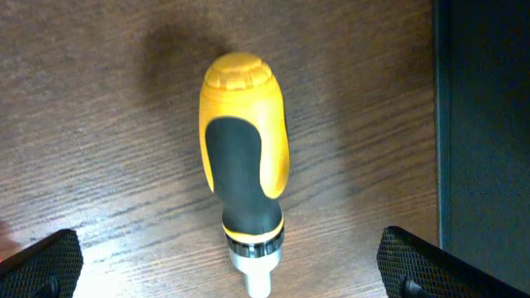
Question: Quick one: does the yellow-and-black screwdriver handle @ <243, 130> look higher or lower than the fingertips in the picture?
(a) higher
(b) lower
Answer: a

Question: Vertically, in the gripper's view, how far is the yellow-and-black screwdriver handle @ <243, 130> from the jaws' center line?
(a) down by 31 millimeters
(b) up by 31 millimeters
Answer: b

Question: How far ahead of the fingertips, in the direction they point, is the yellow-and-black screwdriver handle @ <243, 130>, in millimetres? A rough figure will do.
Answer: 15 millimeters.

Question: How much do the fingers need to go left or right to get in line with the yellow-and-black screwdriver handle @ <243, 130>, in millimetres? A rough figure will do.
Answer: Right by 4 millimeters.

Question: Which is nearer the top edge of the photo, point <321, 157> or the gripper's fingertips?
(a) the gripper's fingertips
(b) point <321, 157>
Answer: b

